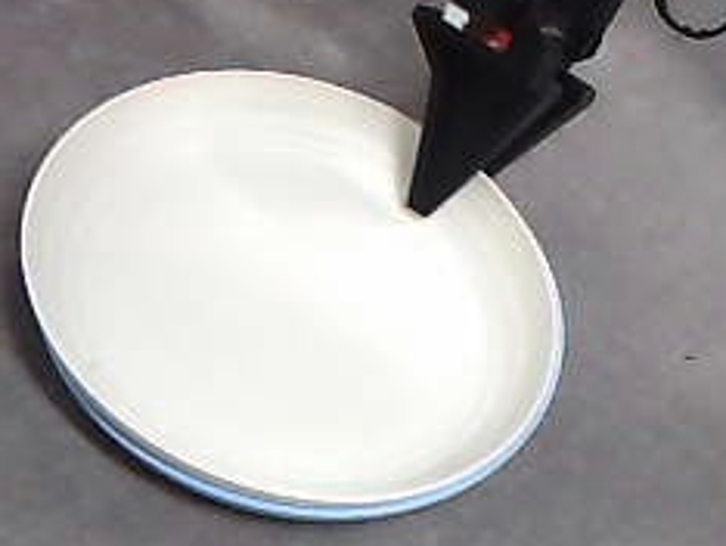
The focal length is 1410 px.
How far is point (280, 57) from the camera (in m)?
0.646
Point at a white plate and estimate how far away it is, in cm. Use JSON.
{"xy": [308, 352], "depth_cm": 54.1}
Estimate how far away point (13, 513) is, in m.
0.472
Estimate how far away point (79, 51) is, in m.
0.608
